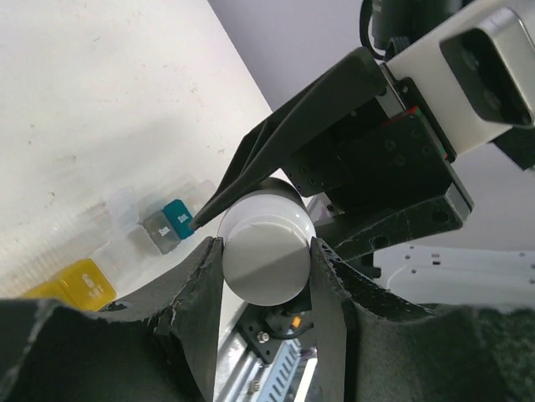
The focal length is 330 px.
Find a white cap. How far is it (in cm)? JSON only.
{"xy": [266, 230], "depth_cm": 13.6}
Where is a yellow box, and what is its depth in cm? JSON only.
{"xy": [86, 285], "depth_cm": 24.9}
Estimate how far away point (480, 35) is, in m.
0.11
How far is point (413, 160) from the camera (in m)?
0.17
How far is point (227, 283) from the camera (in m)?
0.14
